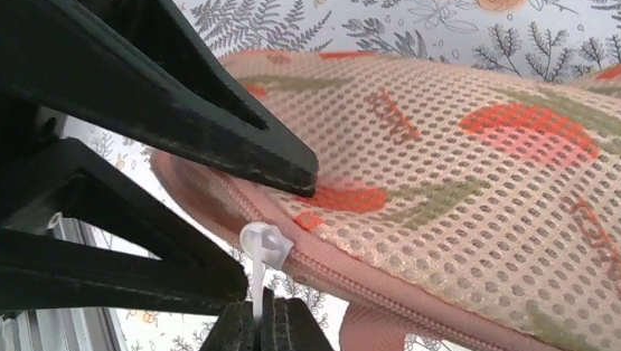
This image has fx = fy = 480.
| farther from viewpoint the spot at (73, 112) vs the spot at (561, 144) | The spot at (561, 144). |
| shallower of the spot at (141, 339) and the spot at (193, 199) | The spot at (193, 199). |
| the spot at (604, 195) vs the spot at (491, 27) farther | The spot at (491, 27). |
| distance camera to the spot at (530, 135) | 114 millimetres. |
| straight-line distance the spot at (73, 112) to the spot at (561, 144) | 103 millimetres. |
